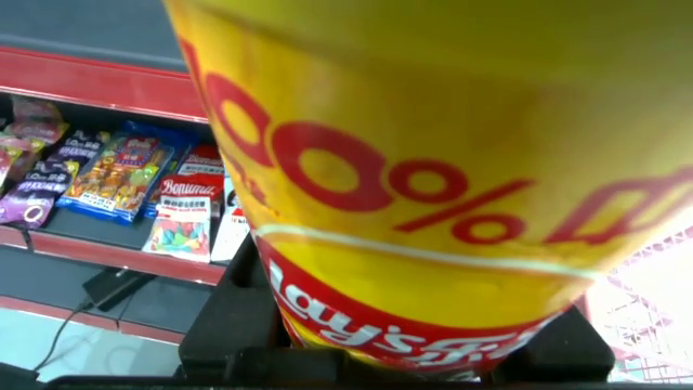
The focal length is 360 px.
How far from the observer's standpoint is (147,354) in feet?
3.353

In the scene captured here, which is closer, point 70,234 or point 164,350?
point 70,234

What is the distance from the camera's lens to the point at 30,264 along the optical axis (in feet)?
3.399

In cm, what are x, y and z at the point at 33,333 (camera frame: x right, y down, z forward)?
(-88.1, 39.0, 100.9)

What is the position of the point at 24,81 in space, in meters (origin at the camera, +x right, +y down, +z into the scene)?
(-0.289, -0.103, 0.322)

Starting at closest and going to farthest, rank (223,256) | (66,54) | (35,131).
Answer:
(66,54) → (223,256) → (35,131)

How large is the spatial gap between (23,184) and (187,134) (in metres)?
0.335

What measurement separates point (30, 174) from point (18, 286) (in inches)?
18.58

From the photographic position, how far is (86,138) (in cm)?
80.8

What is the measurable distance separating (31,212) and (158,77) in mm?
610

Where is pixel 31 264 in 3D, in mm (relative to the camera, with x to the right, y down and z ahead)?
(-910, 202, 1036)

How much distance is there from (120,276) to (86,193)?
1.363ft

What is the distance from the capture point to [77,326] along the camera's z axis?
3.385 feet

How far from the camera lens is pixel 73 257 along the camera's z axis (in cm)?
70.2

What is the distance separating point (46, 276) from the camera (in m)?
1.020

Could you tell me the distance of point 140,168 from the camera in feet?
2.414

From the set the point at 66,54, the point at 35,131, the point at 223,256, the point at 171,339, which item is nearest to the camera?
the point at 66,54

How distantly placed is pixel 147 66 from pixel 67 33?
9.9 cm

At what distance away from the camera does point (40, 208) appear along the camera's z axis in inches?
27.36

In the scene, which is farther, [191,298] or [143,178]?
[191,298]

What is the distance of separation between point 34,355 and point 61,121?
2.180 ft

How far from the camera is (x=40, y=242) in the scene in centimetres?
69.2

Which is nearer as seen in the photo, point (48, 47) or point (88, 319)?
point (48, 47)
